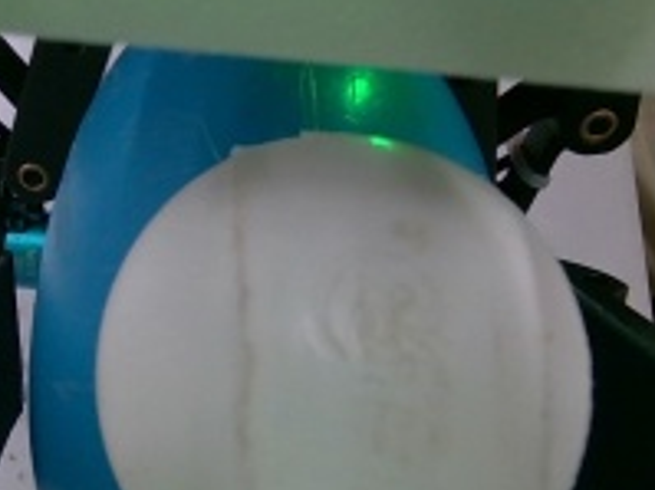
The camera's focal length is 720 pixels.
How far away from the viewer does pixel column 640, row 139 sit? 476 millimetres.
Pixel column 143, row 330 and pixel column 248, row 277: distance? 11 millimetres.
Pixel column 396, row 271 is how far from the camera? 56 millimetres.
